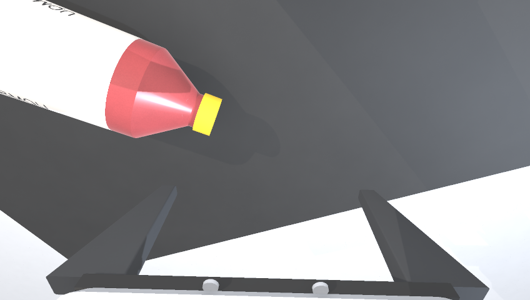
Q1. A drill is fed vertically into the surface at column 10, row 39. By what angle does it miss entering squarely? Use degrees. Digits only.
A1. 35

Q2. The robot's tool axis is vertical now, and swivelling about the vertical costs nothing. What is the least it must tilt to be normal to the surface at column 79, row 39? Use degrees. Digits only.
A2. 58

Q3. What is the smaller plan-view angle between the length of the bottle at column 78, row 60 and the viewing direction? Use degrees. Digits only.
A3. 71

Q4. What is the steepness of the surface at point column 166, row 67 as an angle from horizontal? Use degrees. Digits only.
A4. 79

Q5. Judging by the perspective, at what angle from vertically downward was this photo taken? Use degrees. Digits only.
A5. 35

